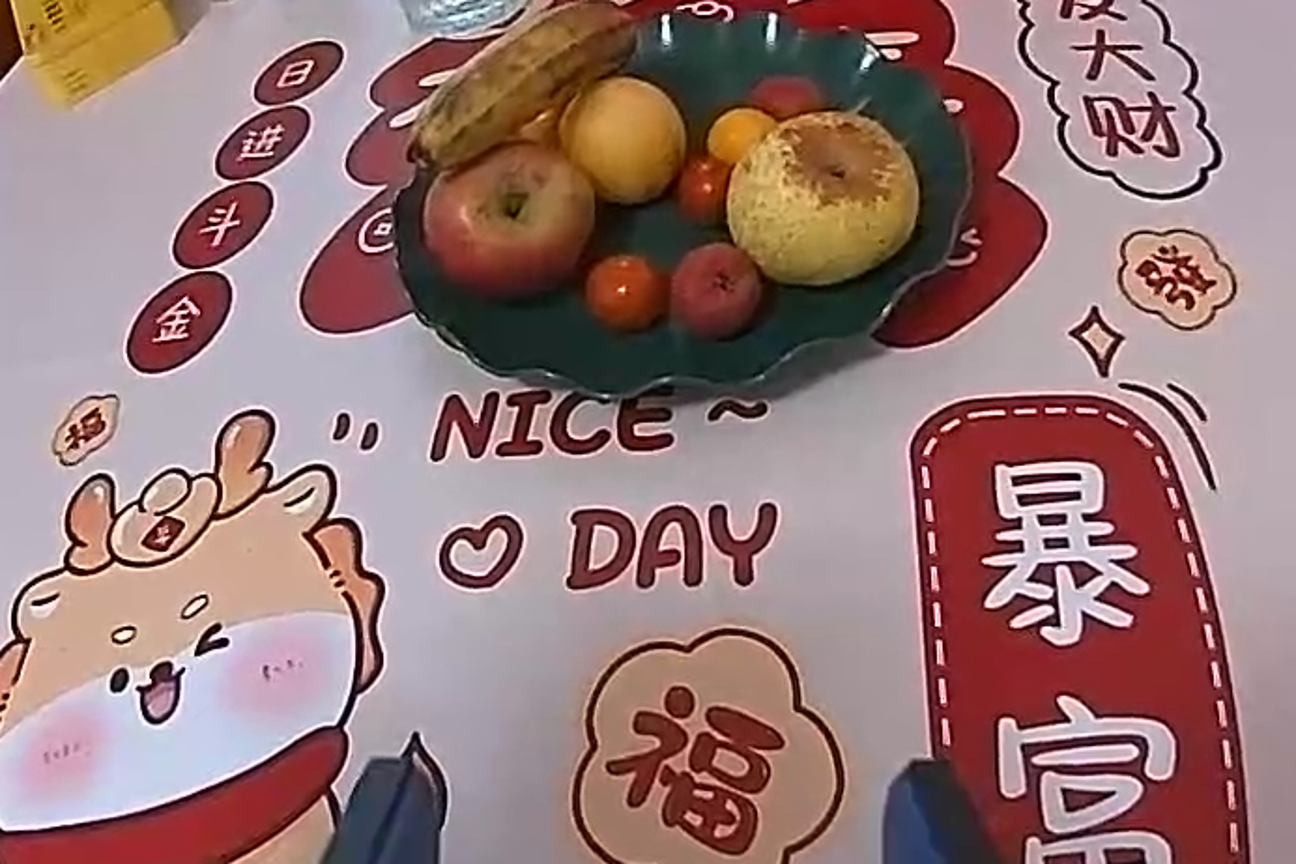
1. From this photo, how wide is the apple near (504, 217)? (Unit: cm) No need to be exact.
7 cm
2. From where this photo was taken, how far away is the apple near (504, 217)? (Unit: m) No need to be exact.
0.42 m
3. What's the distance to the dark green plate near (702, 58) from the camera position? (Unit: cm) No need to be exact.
52 cm
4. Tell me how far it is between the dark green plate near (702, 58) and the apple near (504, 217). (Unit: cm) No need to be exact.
16 cm
